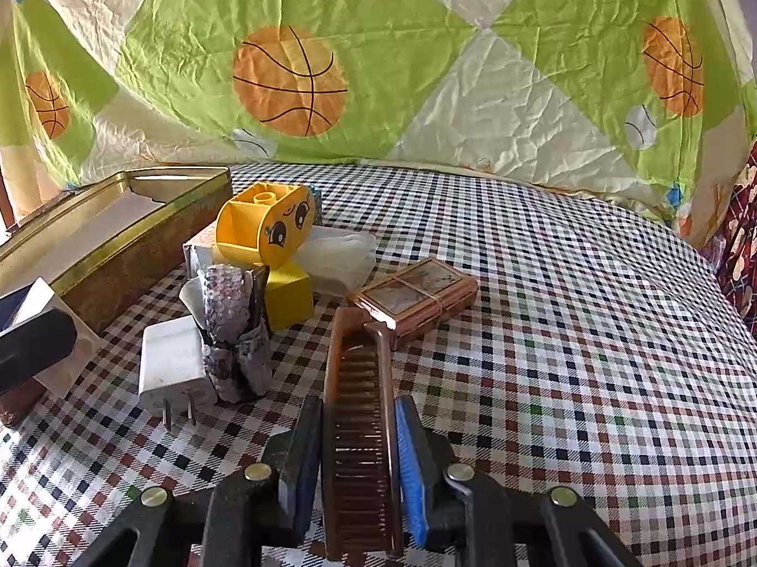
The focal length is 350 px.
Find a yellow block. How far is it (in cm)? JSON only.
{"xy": [290, 288], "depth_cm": 18.2}
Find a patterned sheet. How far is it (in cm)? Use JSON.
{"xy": [599, 367], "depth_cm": 16.9}
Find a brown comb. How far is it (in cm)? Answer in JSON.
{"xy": [362, 496], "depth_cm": 9.7}
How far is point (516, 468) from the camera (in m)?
0.125
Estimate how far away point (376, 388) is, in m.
0.121
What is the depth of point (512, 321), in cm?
20.1
